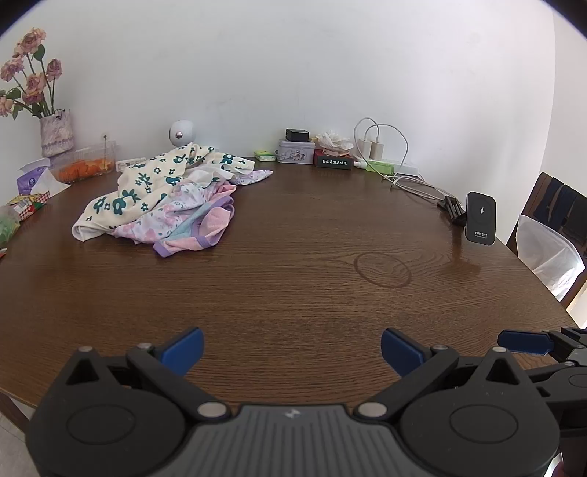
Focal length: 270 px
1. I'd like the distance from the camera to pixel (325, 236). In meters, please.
0.401 m
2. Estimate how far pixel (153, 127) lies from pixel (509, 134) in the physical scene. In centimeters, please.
133.1 cm
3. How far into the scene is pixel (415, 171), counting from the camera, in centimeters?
80.3 cm
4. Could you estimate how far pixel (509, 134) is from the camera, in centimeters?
75.5 cm
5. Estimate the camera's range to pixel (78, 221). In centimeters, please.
33.8 cm
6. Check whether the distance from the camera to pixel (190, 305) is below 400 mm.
yes
